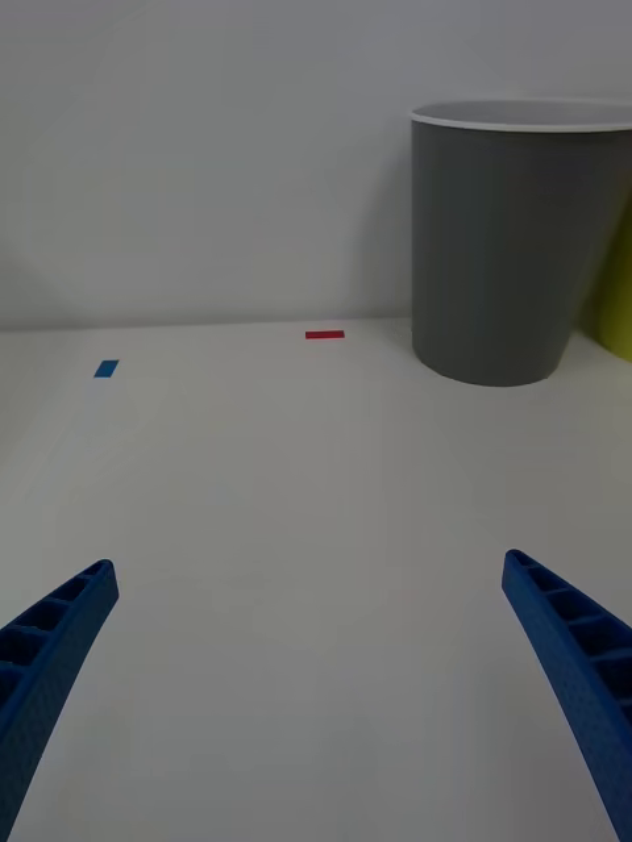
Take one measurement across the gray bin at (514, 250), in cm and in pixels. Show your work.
True size ≈ 27.9 cm
Edges: (521, 101), (521, 384)
Size in pixels = 384 - 101 = 283 px
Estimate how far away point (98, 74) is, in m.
0.49
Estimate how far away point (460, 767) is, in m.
0.24
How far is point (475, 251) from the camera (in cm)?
43.4
